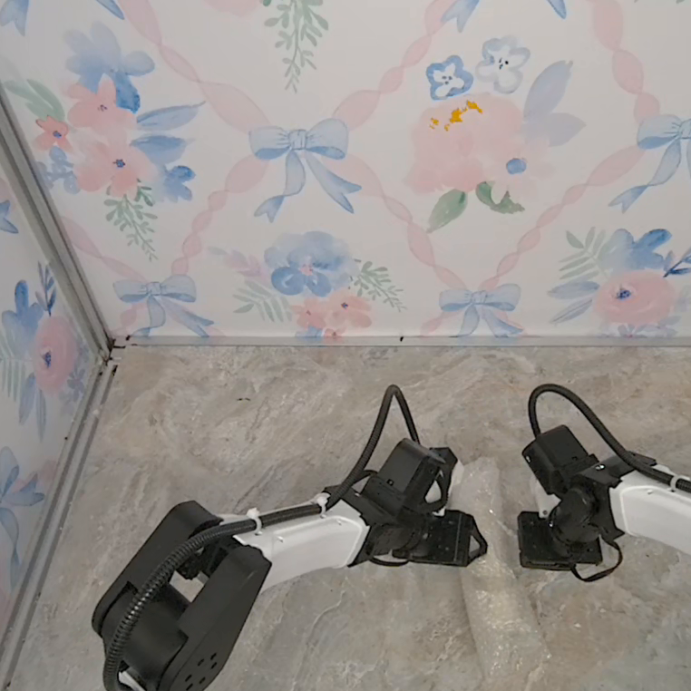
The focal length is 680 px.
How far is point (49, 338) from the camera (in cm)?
108.9
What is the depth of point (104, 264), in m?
1.129
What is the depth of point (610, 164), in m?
1.001
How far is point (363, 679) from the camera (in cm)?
85.6
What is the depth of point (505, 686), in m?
0.853
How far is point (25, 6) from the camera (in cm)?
82.9
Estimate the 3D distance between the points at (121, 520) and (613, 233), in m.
0.888
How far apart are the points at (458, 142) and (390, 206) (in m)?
0.144
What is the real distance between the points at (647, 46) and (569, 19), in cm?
11.2
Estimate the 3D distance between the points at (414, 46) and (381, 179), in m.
0.194
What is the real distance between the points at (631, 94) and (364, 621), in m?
0.800
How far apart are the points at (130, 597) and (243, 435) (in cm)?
59.6
